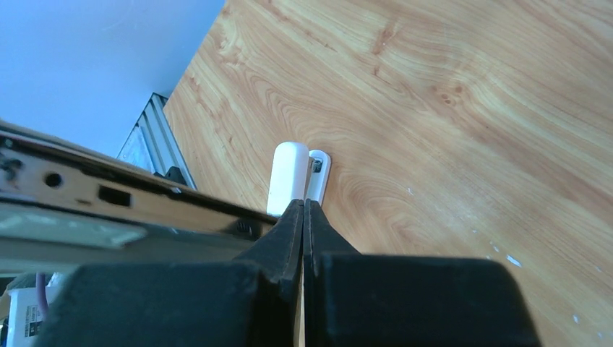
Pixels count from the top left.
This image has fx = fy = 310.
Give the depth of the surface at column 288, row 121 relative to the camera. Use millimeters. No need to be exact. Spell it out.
Three hundred forty-five millimetres.
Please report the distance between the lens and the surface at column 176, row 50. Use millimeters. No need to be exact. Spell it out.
Five hundred sixty-three millimetres.
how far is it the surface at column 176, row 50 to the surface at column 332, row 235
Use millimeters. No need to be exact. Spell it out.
Five hundred seventy-six millimetres.
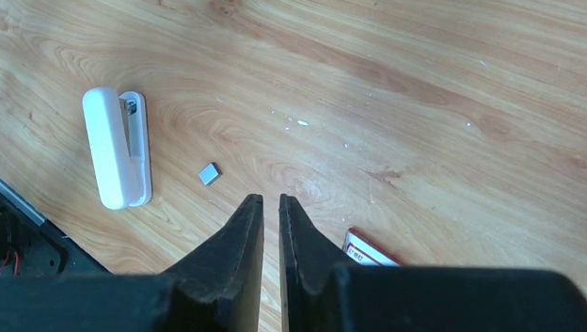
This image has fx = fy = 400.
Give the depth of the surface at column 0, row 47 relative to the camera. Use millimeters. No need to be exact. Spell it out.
Four hundred fifty-six millimetres.
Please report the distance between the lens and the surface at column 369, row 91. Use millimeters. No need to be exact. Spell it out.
Two hundred ninety-two millimetres.
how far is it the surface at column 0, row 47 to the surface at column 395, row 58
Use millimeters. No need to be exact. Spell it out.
Four hundred sixty millimetres.
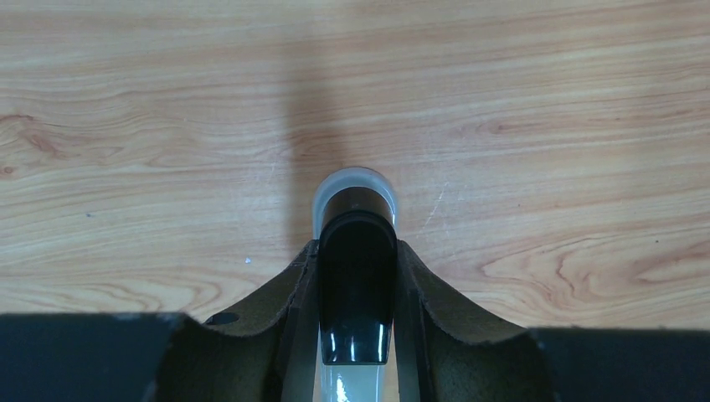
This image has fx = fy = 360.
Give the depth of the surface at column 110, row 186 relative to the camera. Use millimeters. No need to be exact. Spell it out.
One hundred fifty millimetres.
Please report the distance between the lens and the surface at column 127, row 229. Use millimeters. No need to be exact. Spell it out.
One hundred fifty-seven millimetres.
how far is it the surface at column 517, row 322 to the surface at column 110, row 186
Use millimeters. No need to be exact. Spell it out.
Two hundred three millimetres.
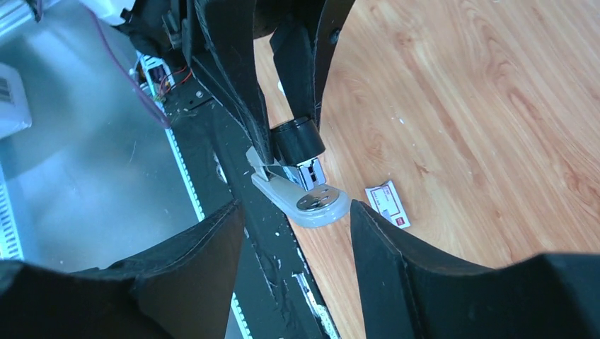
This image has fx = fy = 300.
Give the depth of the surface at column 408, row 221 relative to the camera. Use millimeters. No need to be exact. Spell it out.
Four hundred nine millimetres.
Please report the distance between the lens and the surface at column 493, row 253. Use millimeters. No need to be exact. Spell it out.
Three hundred ninety-two millimetres.
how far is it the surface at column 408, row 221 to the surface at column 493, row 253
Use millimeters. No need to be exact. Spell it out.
One hundred fourteen millimetres.
